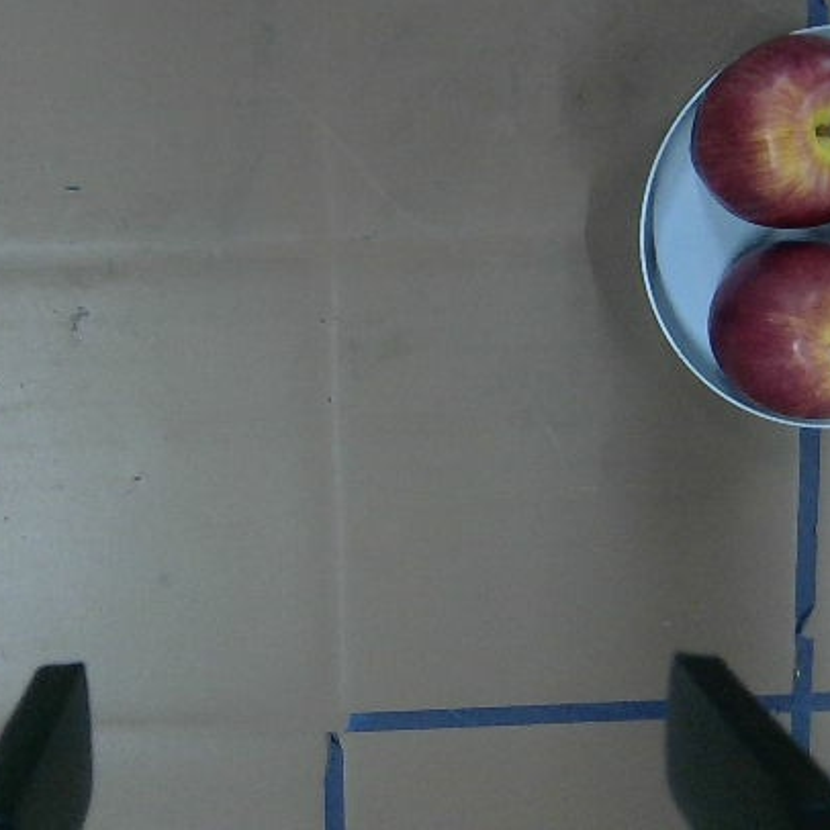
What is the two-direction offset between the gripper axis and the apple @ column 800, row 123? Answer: right: 17.8 centimetres, up: 12.0 centimetres
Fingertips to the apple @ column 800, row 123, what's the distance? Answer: 30.8 centimetres
